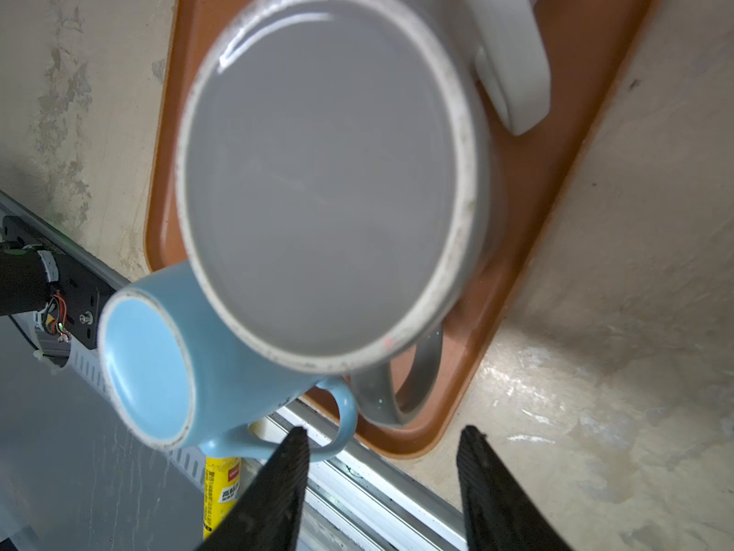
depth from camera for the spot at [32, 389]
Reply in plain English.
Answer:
From where the picture was taken, the spot at [32, 389] is about 42.7cm away.
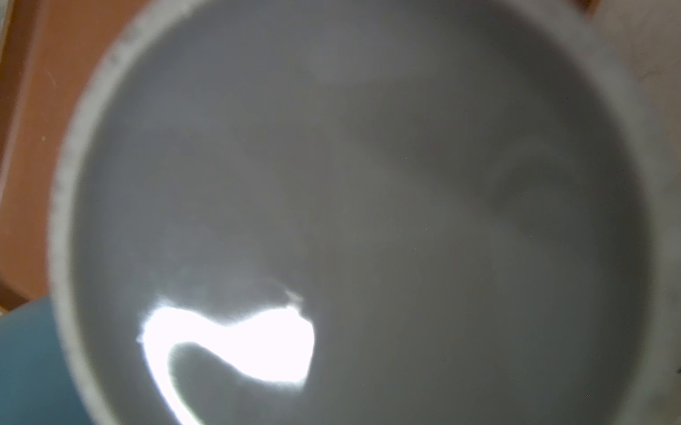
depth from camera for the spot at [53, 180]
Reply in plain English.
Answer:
From where the picture was taken, the spot at [53, 180] is about 17.8cm away.
